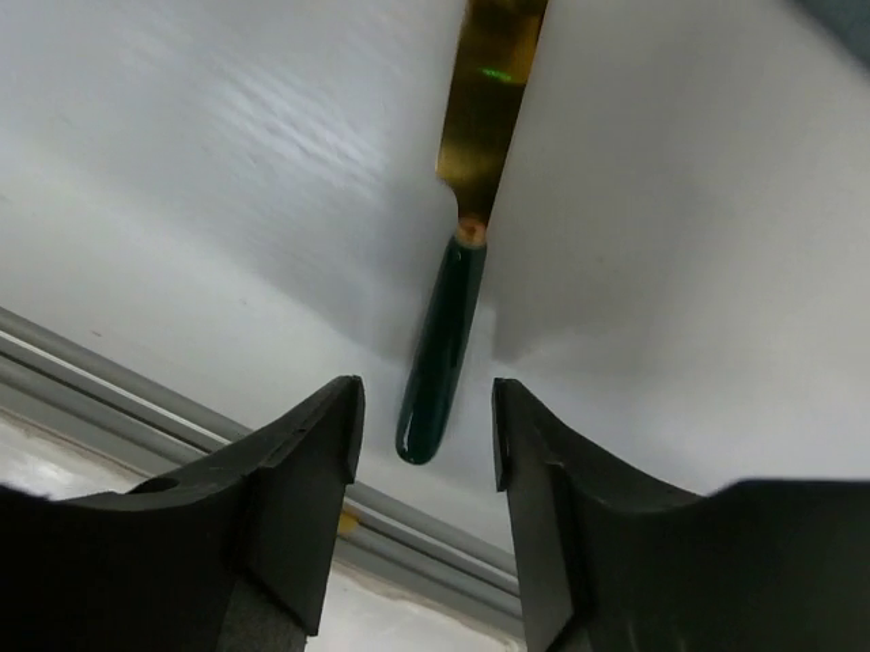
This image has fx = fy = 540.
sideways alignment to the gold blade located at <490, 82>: Right 0.015 m
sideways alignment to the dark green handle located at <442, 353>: Right 0.004 m
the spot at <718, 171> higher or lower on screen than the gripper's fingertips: Higher
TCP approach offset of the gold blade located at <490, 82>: 0.033 m
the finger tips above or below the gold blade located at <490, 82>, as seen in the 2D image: Below
